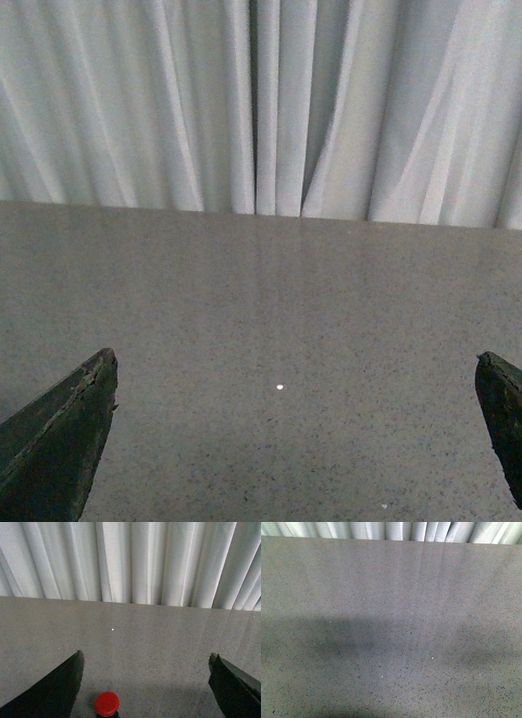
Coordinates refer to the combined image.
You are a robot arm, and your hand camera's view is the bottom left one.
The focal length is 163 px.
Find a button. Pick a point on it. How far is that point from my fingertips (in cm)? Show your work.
Where the fingertips would meet: at (144, 656), depth ≈ 10.2 cm
Button: at (107, 703), depth ≈ 25.0 cm
Ahead = object depth − fingertip depth = 25.0 − 10.2 = 14.8 cm
Right of the fingertips ≈ -4.5 cm
Down from the fingertips ≈ 10.4 cm
Distance = √(ahead² + right² + down²) = √(14.8² + (-4.5)² + 10.4²) = 18.6 cm
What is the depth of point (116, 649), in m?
0.472
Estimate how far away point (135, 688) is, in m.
0.358
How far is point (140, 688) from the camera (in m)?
0.359
